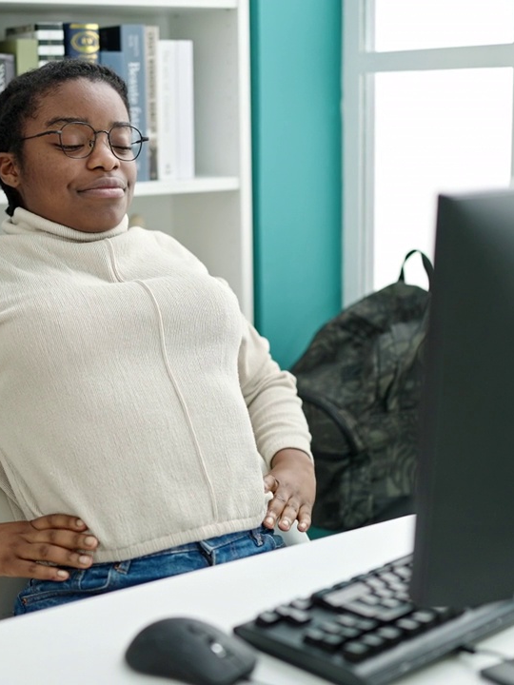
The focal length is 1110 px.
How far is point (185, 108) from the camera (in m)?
2.482
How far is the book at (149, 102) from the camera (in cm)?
240.2
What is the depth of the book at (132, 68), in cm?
236.5
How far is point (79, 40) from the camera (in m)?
2.289
